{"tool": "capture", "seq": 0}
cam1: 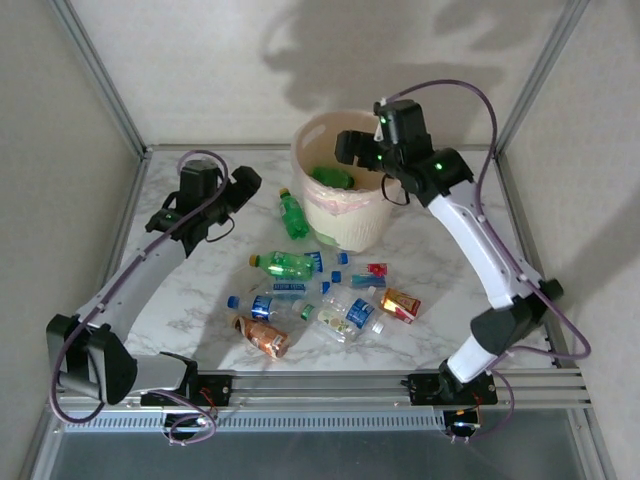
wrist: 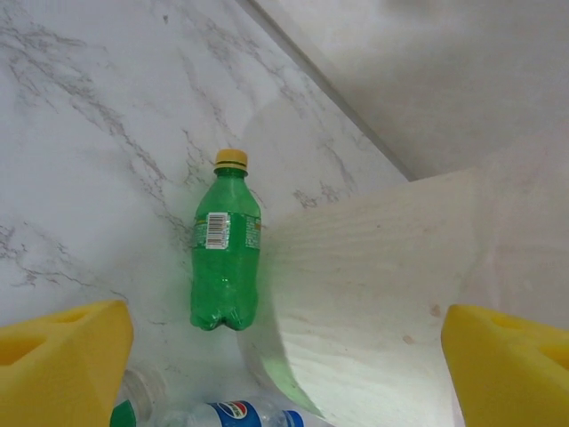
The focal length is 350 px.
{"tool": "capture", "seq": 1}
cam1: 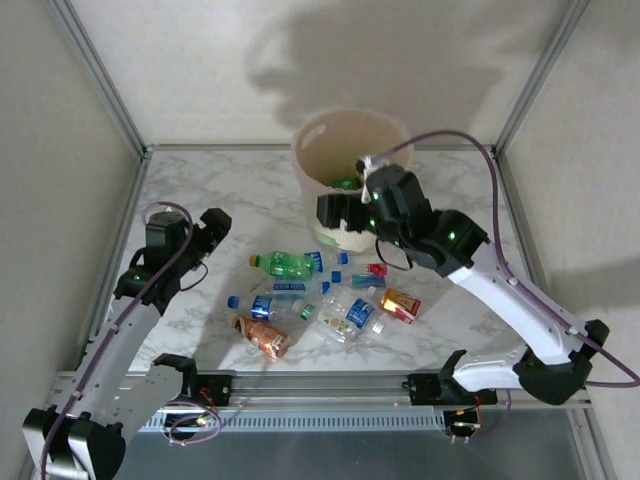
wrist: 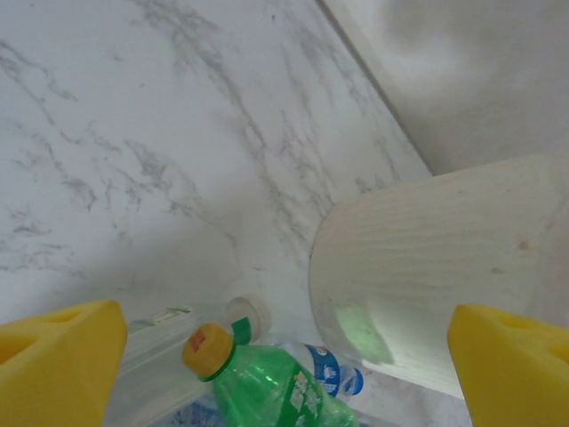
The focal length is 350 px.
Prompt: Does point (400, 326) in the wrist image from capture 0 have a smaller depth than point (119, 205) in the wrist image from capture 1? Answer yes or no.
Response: yes

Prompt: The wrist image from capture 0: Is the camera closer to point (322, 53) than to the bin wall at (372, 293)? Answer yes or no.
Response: no

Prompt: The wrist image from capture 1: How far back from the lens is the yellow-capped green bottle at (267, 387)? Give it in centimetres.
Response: 21.8 centimeters

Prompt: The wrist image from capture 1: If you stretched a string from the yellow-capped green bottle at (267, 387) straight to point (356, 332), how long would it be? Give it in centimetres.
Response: 16.2 centimeters

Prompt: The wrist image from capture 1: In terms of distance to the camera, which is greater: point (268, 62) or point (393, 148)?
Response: point (393, 148)

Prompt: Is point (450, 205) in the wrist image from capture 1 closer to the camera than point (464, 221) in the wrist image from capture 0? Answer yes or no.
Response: no

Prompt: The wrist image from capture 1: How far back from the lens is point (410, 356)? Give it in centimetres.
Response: 31.7 centimeters

